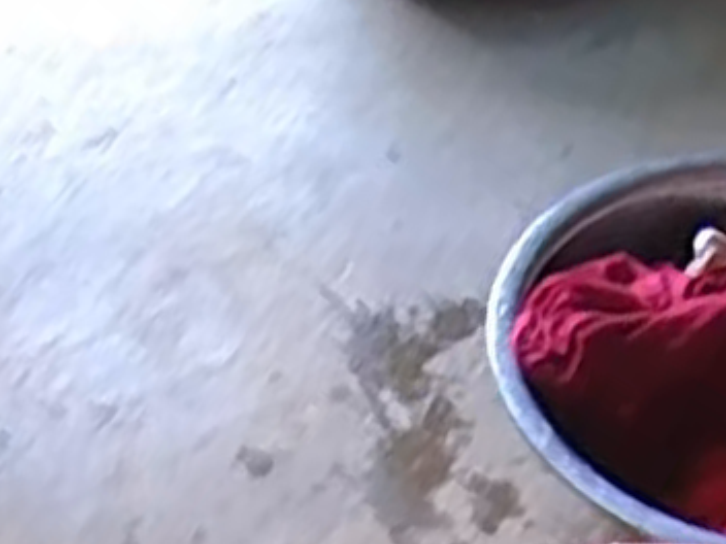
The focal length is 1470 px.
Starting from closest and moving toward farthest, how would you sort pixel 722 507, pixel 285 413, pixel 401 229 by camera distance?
pixel 722 507 → pixel 285 413 → pixel 401 229

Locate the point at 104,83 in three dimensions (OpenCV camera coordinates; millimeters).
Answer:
(-224, -165, 1295)

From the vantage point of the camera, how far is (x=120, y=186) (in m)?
1.189

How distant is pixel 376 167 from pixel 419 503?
360 millimetres

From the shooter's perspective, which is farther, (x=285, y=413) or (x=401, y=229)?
(x=401, y=229)

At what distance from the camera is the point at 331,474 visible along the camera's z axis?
948 millimetres

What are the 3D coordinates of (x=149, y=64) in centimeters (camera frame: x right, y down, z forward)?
(-19.0, -18.5, 132.5)

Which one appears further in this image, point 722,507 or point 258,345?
point 258,345

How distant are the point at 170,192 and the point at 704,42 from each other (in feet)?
1.525

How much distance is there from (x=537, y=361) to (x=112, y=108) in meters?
0.554

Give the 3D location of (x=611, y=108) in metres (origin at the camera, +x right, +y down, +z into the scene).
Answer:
(0.213, -0.141, 1.246)

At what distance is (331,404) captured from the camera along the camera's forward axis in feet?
3.253

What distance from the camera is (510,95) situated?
4.120ft

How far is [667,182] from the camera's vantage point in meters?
1.014

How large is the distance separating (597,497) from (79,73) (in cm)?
70.0

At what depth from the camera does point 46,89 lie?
1.294 meters

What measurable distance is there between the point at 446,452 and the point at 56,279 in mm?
336

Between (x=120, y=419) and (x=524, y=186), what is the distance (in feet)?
1.168

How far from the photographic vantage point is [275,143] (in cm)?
122.8

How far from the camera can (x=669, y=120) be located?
1223 millimetres

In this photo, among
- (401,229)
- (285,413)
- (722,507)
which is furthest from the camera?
(401,229)

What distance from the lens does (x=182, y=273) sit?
1.096 metres
